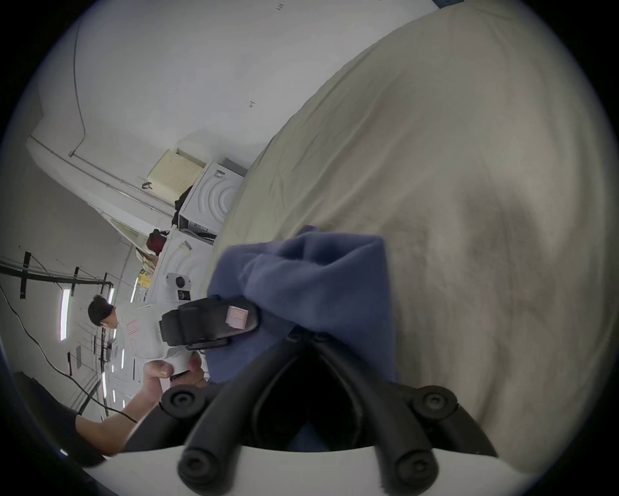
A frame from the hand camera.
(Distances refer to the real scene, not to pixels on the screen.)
pixel x=193, y=218 distance from pixel x=430, y=170	136.0 centimetres.
how much farther pixel x=430, y=170 is than pixel x=331, y=367	3.0 centimetres.
d(pixel x=192, y=118, pixel x=296, y=129)	119.5 centimetres.
pixel x=296, y=129 camera distance	47.1 centimetres.
distance from pixel x=200, y=247 to pixel x=179, y=318	116.5 centimetres.
pixel x=179, y=318 or pixel x=200, y=247 in front	Pixel x=179, y=318.
depth reading for pixel x=192, y=118	98.4 centimetres.
camera range to pixel x=193, y=218	110.8 centimetres.
